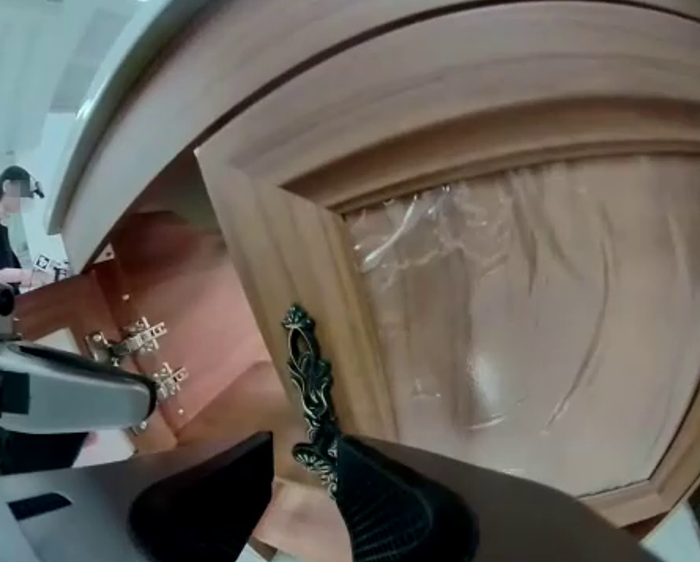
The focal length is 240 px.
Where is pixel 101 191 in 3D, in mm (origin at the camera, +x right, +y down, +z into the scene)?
(-180, -77, 118)

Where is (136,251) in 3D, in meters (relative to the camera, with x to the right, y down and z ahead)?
(-0.305, -0.054, 0.265)

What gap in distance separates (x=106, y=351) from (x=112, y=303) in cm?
6.6

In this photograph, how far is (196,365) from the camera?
12.58 inches

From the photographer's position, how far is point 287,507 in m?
0.353

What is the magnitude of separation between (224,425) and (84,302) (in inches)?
9.92

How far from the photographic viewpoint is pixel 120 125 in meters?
0.098

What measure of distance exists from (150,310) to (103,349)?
9.5 centimetres

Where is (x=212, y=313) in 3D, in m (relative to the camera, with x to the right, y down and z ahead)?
(-0.248, 0.054, 0.381)

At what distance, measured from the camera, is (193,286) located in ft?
1.163

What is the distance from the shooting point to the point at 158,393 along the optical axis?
23.8 cm

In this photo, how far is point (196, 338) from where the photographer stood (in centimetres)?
33.4

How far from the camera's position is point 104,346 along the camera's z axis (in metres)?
0.186

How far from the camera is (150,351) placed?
25.1 cm

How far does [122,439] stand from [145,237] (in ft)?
0.962

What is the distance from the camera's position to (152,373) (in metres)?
0.244

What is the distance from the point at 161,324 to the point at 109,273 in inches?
4.12
